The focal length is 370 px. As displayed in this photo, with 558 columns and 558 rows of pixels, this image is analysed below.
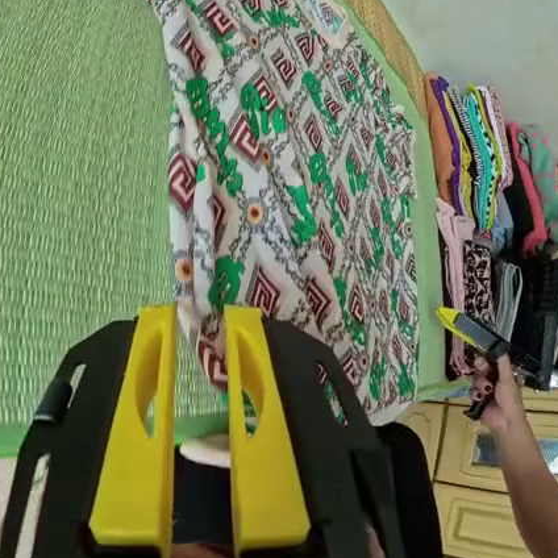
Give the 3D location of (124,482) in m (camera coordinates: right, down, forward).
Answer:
(-0.029, 0.040, 0.061)

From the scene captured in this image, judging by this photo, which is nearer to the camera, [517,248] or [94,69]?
[94,69]

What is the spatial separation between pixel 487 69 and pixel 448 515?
1572 millimetres

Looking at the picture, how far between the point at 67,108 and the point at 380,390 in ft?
1.34

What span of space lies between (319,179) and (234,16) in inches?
6.96

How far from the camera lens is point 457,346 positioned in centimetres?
78.2

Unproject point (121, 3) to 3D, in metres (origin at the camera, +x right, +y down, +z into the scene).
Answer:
(-0.095, -0.192, 0.199)

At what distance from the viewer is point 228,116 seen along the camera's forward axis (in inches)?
10.31

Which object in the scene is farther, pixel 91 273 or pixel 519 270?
pixel 519 270

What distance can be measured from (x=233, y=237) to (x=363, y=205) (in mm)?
249

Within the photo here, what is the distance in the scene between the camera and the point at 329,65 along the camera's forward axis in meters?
0.43

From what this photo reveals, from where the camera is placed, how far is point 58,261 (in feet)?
0.51

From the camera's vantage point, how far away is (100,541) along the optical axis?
0.05 metres

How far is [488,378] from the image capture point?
50.2 centimetres

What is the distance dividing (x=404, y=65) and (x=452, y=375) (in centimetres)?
72.7

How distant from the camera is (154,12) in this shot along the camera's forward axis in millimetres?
222

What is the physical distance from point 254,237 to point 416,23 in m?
0.93

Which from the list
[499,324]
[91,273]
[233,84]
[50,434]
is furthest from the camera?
[499,324]

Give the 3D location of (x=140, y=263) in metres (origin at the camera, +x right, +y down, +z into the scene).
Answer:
(-0.076, -0.010, 0.196)

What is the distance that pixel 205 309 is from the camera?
0.22 m

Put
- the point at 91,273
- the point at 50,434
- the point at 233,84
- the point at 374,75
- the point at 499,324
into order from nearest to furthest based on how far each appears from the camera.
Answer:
the point at 50,434, the point at 91,273, the point at 233,84, the point at 374,75, the point at 499,324

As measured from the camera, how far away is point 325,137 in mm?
398

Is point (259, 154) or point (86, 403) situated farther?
point (259, 154)
